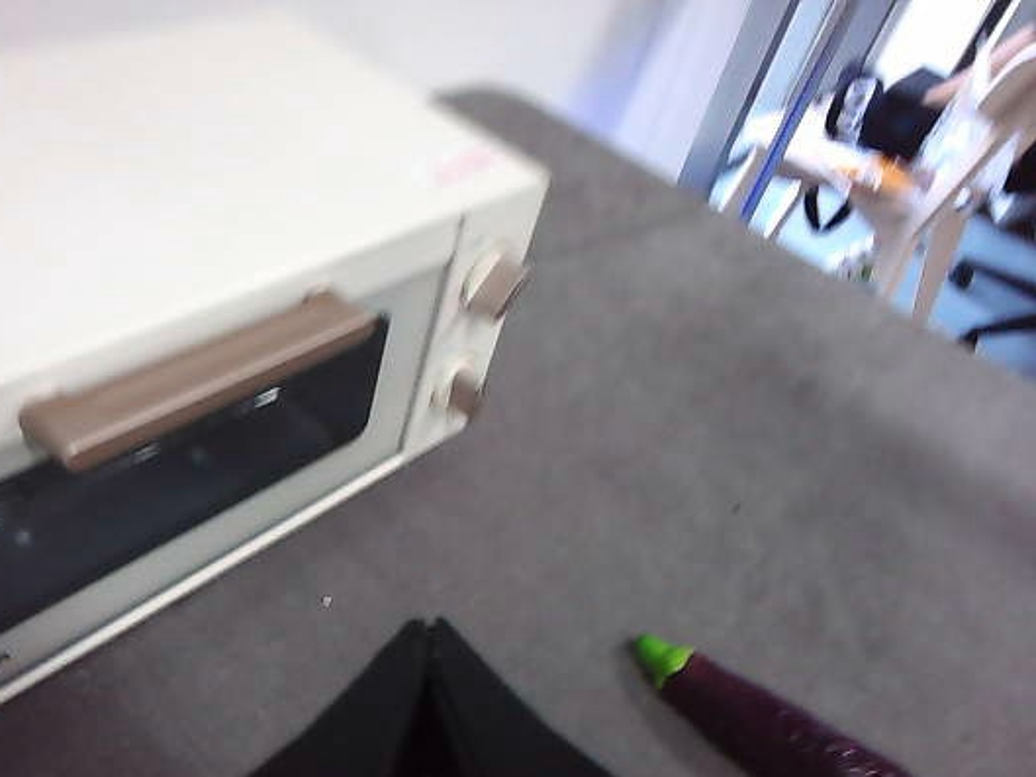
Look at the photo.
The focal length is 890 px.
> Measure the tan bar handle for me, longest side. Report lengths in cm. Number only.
13.5
